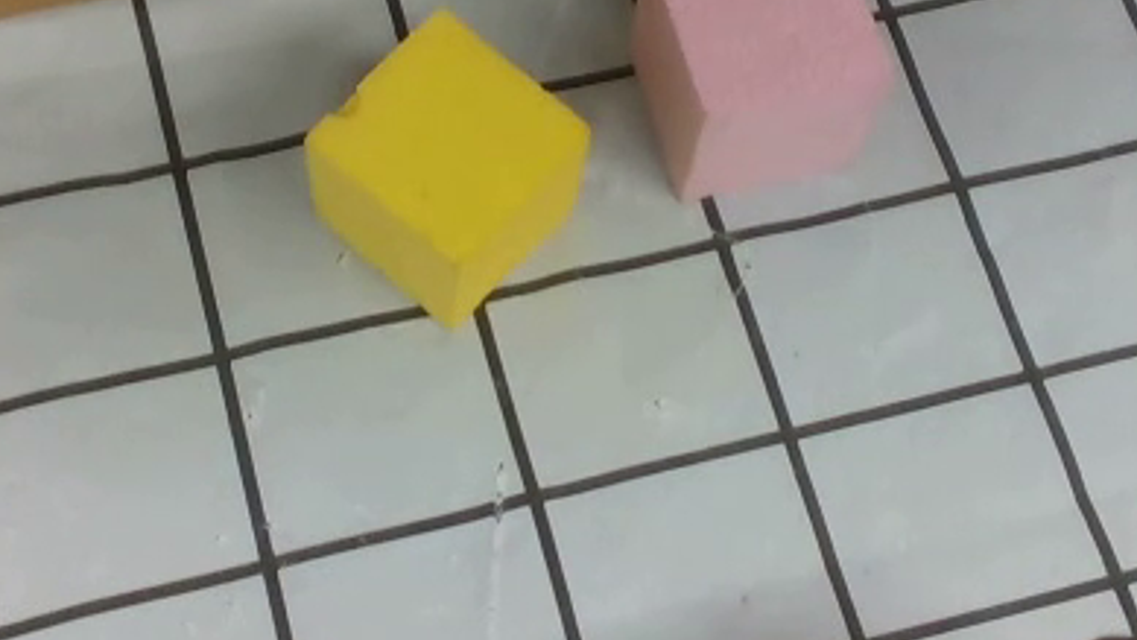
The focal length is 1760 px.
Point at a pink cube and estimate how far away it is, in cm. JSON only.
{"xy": [755, 48], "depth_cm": 31.2}
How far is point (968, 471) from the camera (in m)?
0.322
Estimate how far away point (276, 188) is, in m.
0.336
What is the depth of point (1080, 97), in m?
0.352
